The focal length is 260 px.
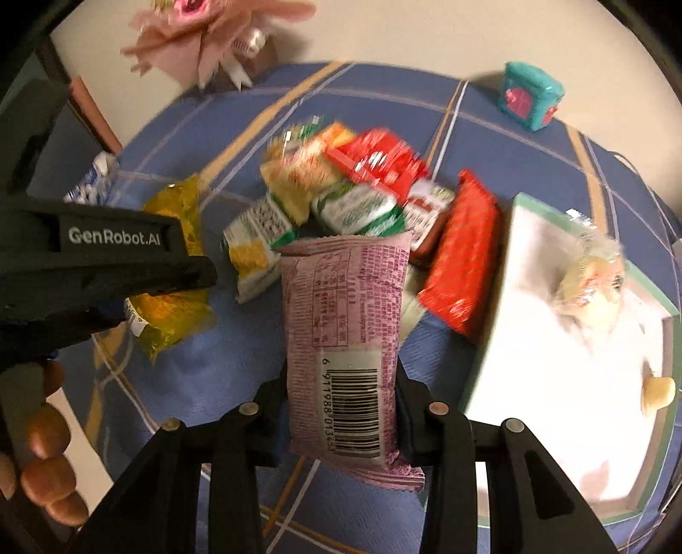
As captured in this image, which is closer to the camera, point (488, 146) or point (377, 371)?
point (377, 371)

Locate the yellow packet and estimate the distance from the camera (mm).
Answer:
(172,315), 115 mm

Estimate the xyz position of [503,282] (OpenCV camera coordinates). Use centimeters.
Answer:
(10.3, -0.7, 14.2)

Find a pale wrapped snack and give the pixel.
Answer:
(592, 272)

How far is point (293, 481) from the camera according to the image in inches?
5.27

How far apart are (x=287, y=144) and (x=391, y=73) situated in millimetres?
301

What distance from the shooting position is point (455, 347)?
0.156 meters

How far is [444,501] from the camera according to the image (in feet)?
0.134

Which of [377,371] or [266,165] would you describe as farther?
[266,165]

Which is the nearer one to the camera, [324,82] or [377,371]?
[377,371]

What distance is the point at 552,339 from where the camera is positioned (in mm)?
145

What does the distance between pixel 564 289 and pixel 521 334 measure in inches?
2.31

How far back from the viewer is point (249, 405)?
77 millimetres

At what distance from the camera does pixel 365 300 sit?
0.086m

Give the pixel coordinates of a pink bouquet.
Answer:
(204,38)

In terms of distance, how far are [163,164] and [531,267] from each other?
45.9 centimetres

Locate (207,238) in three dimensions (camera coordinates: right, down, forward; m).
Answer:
(-0.120, -0.050, 0.213)

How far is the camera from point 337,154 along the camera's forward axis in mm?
168

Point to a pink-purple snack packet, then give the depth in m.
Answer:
[345,320], 0.085 m

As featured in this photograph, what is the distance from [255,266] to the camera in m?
0.173

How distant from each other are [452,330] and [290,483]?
14.7 centimetres
